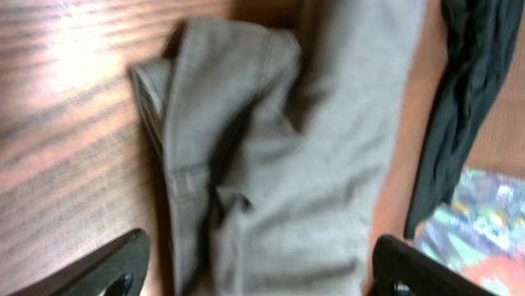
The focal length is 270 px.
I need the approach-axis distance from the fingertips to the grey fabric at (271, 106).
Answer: 2.3 inches.
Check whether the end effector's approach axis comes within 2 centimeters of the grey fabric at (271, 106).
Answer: No.
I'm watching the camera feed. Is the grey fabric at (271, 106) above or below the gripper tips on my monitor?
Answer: Above.
